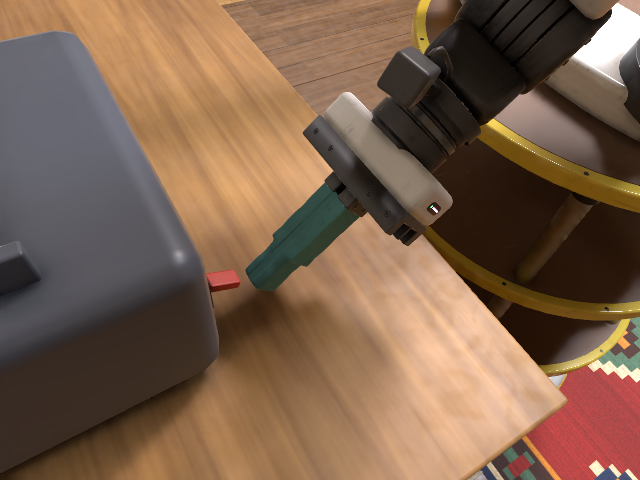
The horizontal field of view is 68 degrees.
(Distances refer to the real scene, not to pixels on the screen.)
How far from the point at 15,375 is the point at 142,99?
41.5 centimetres

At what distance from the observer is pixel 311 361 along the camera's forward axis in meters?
0.393

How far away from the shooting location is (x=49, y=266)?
250 mm

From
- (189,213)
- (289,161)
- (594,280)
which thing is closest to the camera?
(189,213)

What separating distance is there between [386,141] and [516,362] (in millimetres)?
227

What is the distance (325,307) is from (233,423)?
12.4cm

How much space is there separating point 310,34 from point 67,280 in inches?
89.18

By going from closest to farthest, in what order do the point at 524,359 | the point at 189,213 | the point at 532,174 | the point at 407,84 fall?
the point at 407,84 → the point at 524,359 → the point at 189,213 → the point at 532,174

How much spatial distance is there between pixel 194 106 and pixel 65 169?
30.7 cm

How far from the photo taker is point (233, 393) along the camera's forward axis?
0.372 meters

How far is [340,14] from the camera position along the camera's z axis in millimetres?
2408

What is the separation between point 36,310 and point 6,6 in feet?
2.103

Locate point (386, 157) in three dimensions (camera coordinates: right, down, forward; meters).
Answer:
(0.046, -0.057, 0.325)

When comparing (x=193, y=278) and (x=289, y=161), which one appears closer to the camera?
(x=193, y=278)

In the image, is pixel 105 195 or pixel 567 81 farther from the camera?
pixel 567 81

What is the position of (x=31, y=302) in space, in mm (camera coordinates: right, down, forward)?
(-144, 31, 236)

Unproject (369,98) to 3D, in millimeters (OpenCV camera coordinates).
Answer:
(210, -600, 2013)

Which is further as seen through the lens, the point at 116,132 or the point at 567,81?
the point at 567,81

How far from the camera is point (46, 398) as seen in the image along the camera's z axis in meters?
0.269

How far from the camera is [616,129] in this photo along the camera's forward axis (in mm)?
554

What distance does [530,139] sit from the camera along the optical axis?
0.530 meters

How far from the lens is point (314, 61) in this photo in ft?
7.027

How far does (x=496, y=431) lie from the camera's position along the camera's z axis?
14.61 inches
